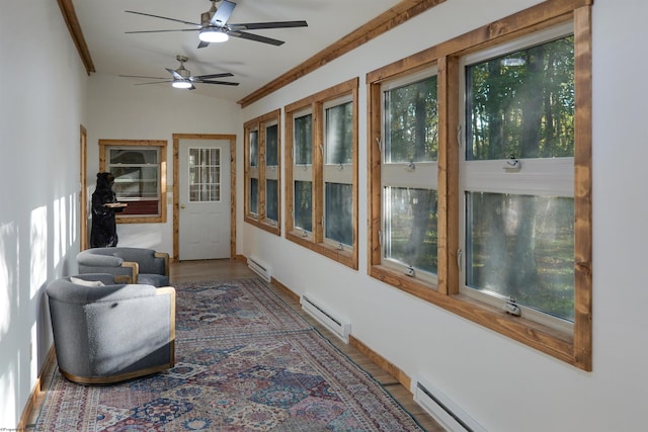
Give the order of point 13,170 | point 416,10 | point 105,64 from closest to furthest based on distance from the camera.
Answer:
point 13,170 → point 416,10 → point 105,64

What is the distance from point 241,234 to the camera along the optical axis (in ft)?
32.3

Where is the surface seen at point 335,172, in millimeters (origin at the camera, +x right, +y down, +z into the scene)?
(113, -421, 5480)

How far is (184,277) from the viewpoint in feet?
26.3

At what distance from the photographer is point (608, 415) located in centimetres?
222

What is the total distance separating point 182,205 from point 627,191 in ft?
27.0

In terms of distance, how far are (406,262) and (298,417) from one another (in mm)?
1391

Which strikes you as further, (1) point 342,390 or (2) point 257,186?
(2) point 257,186

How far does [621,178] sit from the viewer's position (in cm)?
216

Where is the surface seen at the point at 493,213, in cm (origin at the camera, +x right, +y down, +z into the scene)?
(94, -1, 313)

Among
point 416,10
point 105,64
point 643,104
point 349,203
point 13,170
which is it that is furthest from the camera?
point 105,64

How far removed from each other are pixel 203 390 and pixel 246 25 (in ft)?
8.53

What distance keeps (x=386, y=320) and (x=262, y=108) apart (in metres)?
4.78

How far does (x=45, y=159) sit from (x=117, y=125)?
5.16 metres

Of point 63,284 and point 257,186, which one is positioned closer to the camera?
point 63,284

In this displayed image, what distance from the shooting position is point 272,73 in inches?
272

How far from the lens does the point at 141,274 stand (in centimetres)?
570

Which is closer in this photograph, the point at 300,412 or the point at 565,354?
the point at 565,354

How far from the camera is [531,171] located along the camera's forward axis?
9.12 ft

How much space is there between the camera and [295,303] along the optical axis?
6480mm

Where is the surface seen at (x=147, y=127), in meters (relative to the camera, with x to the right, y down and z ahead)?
(-2.88, -1.43, 9.23)

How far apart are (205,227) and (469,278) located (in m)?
6.99

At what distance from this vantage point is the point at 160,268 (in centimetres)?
593
